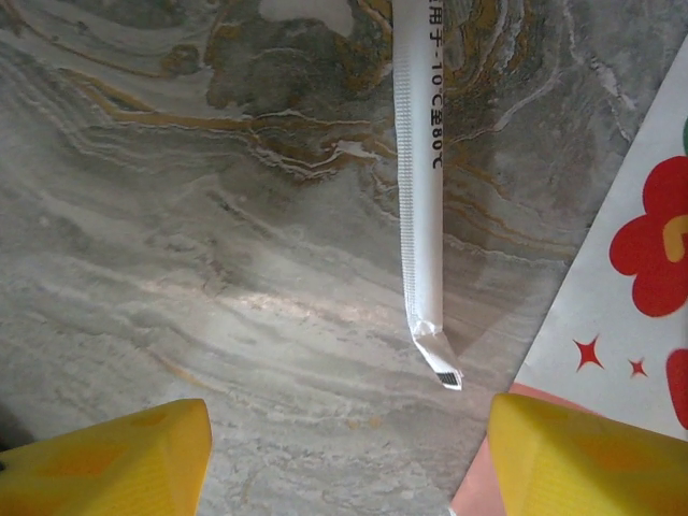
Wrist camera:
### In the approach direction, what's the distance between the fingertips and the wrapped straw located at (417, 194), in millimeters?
38 millimeters.

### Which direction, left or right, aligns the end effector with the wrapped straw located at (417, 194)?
Right.

